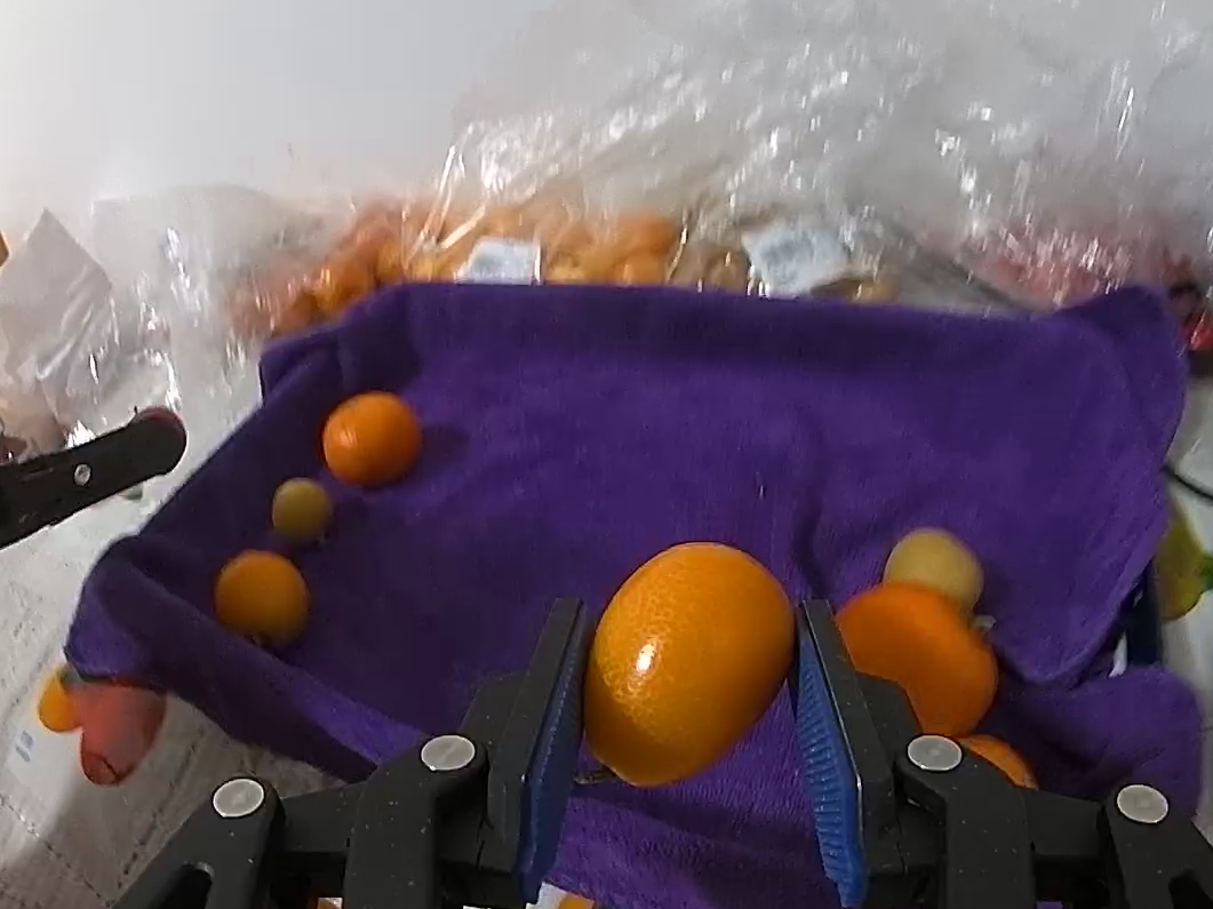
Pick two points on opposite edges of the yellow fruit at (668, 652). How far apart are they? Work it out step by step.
Physical span: about 2.9 cm
Opposite edges: (609, 603), (753, 723)
Span in pixels = sqrt((753 - 609)^2 + (723 - 603)^2) = 187 px
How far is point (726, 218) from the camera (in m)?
0.326
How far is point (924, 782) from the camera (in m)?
0.070
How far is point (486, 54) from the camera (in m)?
0.396
